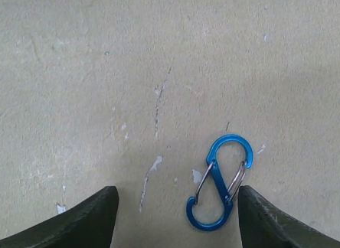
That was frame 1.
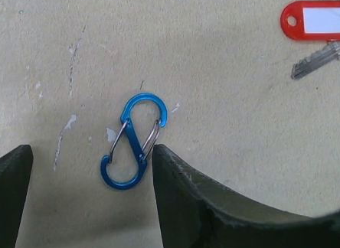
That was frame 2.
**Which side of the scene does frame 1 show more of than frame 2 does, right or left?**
Left.

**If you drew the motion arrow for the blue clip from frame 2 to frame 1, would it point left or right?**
Right.

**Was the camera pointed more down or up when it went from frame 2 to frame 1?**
Up.

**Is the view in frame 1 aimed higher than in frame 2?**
Yes.

